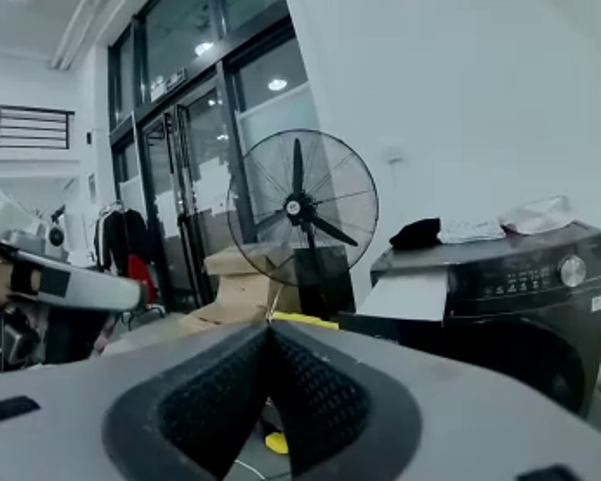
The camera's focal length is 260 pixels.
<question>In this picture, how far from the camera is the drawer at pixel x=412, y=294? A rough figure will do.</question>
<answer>0.6 m</answer>
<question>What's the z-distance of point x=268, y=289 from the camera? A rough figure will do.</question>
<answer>1.7 m</answer>
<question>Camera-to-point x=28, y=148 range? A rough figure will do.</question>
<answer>3.1 m</answer>
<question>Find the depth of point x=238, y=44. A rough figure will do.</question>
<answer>1.9 m</answer>
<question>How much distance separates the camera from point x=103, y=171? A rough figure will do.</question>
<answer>3.5 m</answer>
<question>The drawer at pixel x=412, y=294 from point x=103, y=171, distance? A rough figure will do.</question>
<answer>4.8 m</answer>
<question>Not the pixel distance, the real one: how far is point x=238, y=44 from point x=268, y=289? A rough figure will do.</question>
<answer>2.2 m</answer>
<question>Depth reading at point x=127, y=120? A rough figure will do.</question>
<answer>3.2 m</answer>
